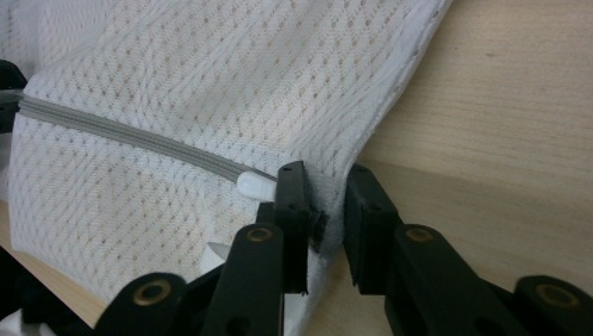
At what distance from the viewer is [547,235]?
83mm

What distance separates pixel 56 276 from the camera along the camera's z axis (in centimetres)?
20.3

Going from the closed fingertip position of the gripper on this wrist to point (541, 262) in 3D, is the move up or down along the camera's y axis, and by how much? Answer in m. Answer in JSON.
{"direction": "down", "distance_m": 0.020}

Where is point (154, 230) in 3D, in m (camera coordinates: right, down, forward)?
(-0.075, 0.033, 0.160)

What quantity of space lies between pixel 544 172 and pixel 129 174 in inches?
7.22

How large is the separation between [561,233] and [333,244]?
0.202 feet

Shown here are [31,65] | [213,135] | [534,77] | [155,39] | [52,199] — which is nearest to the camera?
[534,77]

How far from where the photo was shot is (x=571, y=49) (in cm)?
8.4

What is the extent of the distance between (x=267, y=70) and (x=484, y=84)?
0.078 m

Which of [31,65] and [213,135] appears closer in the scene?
[213,135]

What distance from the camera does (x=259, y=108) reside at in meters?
0.122

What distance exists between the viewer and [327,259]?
0.093 meters

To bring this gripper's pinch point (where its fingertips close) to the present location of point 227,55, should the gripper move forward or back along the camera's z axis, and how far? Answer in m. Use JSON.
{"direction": "forward", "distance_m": 0.028}

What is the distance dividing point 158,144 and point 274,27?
0.086 m

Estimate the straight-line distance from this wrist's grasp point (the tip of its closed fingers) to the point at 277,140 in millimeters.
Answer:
24

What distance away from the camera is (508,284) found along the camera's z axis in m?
0.086

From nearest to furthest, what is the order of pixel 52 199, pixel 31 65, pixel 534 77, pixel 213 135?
pixel 534 77 < pixel 213 135 < pixel 52 199 < pixel 31 65

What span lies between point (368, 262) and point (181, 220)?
10.5cm

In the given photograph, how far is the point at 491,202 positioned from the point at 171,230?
138mm

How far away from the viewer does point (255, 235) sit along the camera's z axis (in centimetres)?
7.0

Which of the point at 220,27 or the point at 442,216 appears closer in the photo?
the point at 442,216

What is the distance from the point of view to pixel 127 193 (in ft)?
0.556

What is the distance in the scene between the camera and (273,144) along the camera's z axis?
118 millimetres

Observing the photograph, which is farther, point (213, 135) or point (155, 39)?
point (155, 39)

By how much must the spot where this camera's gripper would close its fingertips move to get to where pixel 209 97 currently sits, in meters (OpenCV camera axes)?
(-0.048, -0.039, 0.026)

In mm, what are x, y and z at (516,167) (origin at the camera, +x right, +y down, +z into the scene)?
(64, 0, 87)

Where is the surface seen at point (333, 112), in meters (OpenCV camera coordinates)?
(0.012, -0.018, 0.100)
